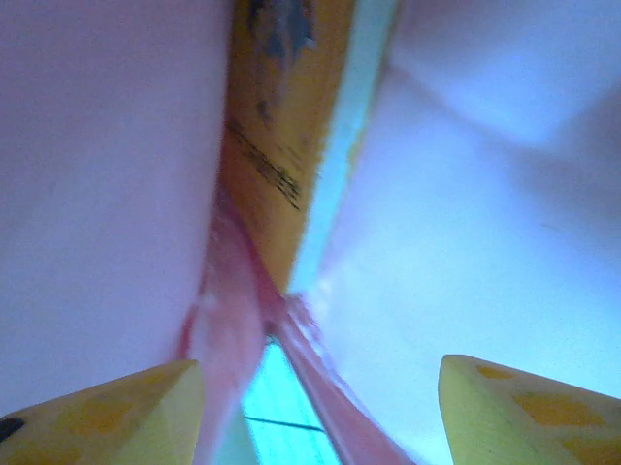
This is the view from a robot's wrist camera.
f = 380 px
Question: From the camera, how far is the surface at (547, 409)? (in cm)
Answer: Maybe 7 centimeters.

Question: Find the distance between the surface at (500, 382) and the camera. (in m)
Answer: Close to 0.07 meters.

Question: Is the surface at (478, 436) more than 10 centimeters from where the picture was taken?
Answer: no

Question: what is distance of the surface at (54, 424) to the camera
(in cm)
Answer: Close to 6 centimeters.

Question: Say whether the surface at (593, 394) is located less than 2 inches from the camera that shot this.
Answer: no

